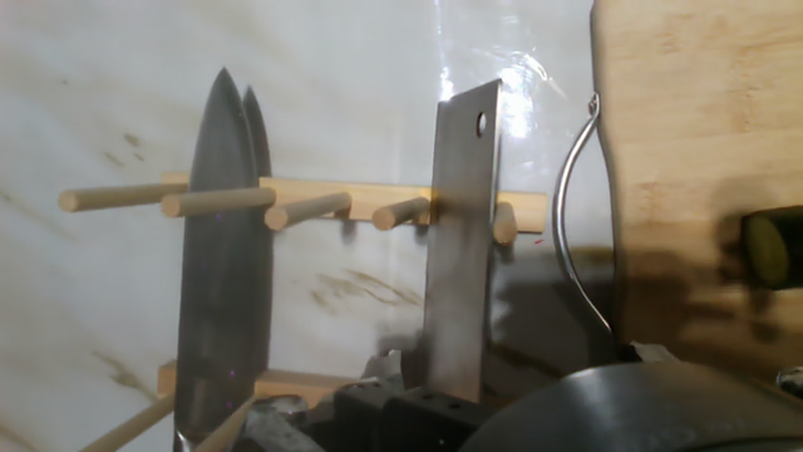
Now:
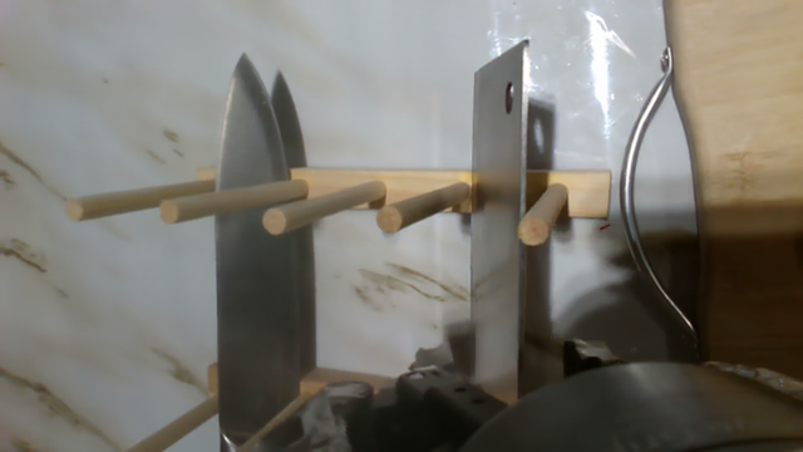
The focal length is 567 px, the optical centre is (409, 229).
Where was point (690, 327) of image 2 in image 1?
[608, 328]
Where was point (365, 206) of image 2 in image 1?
[331, 215]
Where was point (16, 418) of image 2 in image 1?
out of view
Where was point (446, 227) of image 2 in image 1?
[402, 238]
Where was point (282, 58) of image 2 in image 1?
[255, 73]
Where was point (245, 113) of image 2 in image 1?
[222, 123]
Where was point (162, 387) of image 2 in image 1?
[103, 391]
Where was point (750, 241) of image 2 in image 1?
[657, 255]
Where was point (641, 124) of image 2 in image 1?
[572, 156]
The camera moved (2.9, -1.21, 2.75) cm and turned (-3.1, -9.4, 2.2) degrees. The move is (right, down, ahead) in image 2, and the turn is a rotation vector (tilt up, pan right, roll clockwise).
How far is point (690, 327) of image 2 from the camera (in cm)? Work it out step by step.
Match in image 1: (608, 328)
Lens distortion: small
With the camera's turn undone = (608, 328) rotated by (3.1, 9.4, -2.2) degrees = (721, 293)
Parallax in y = 293 - 327 = -34 px
Pixels from centre = 293 - 229 = 64 px
Depth = (focal length * move down - pixels from centre * move ahead) / parallax = (567 * (-1.21) - 64 * 2.75) / (-34) = (-686.07 - 176) / (-34) = -862.07 / (-34) = 25.4 cm
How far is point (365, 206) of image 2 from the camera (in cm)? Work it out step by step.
Match in image 1: (331, 215)
Lens distortion: small
With the camera's turn undone = (331, 215) rotated by (3.1, 9.4, -2.2) degrees = (423, 186)
Parallax in x = 423 - 365 = 58 px
Pixels from centre = 423 - 409 = 14 px
Depth = (focal length * move right - pixels from centre * move ahead) / parallax = (567 * 2.9 - 14 * 2.75) / 58 = (1644.3 - 38.5) / 58 = 1605.8 / 58 = 27.7 cm
